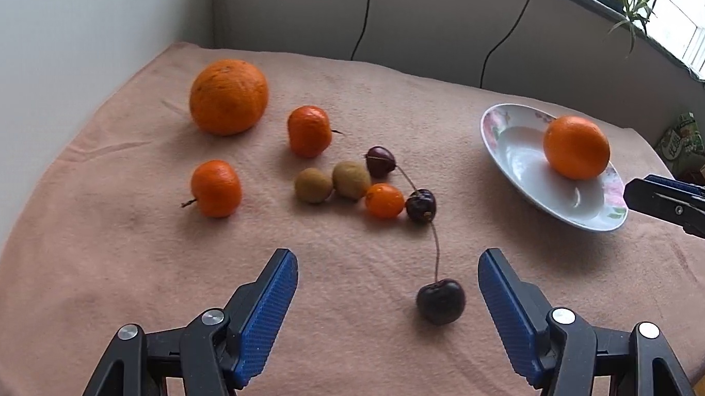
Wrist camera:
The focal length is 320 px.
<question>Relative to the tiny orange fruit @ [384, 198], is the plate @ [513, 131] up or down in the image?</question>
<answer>Up.</answer>
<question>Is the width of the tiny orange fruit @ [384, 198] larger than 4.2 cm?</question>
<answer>No.</answer>
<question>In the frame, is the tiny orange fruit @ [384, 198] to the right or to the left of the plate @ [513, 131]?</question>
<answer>Left.</answer>
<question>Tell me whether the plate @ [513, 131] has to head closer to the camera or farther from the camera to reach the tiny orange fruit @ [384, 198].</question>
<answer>Closer.</answer>
